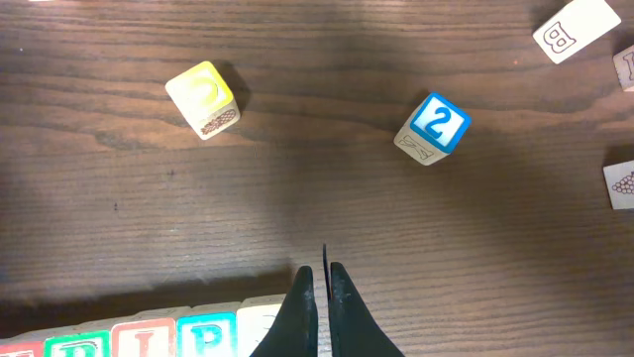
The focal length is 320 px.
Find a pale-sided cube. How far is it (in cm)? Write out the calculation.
Pixel: (201, 94)
Edge pixels: (186, 71), (223, 129)
Apparent size = √((223 - 186)² + (129 - 71)²) = 69 px
Actual size ≈ 3.9 cm
Depth = focal length × actual size / apparent size = 320 × 3.9 / 69 = 18.1 cm
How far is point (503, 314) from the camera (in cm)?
20.2
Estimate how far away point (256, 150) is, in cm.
21.0
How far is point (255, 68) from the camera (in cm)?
22.1
